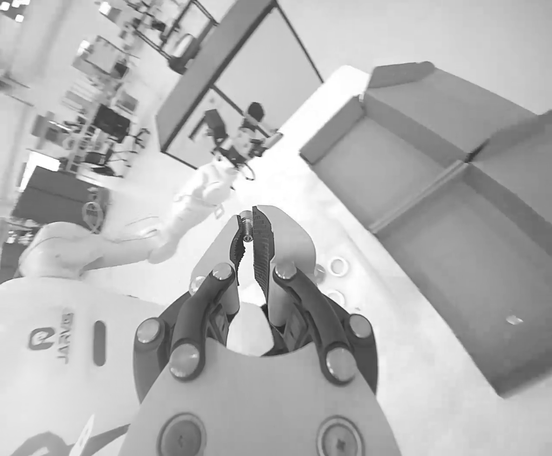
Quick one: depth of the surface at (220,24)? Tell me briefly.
It's 82.7 cm away.
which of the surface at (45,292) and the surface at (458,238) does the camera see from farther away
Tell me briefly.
The surface at (458,238) sits farther back.
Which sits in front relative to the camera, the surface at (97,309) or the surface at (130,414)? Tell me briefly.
The surface at (130,414), by the look of it.
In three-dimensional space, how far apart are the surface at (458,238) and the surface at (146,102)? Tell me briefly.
It comes to 430.0 cm.
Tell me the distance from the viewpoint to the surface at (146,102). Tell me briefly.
Somewhere near 337.8 cm.
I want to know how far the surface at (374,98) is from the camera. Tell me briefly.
Roughly 51.1 cm.
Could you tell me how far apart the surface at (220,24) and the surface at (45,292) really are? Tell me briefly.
My estimate is 108.4 cm.
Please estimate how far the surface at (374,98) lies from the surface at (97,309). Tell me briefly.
75.0 cm or so.
